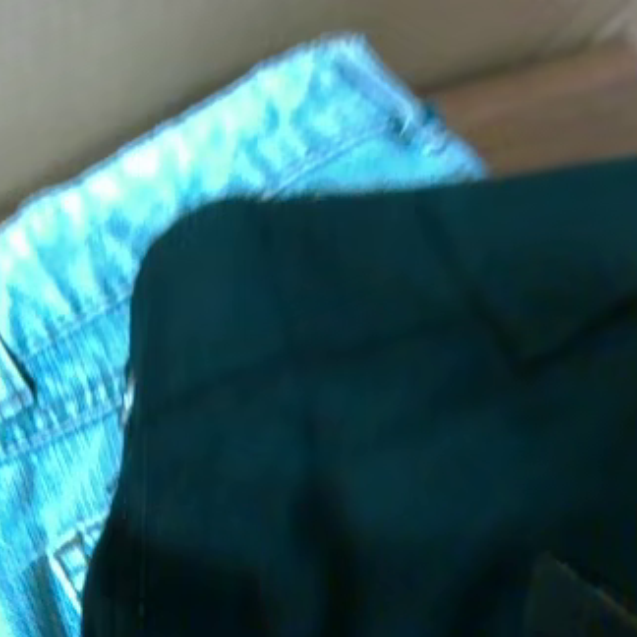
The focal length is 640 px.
Determine whether the black garment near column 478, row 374 is positioned to the right of the gripper in the frame.
A) No
B) Yes
-> B
In your own frame, how far and which ways do you need to move to touch the denim near column 10, row 313?
A) right by 6.8 centimeters / up by 0.7 centimeters / forward by 9.3 centimeters
B) left by 6.8 centimeters / up by 0.7 centimeters / forward by 9.3 centimeters
-> B
remaining TCP advance to the black garment?
A) 8.0 centimeters
B) 3.8 centimeters
C) 1.8 centimeters
D) 17.0 centimeters
-> A
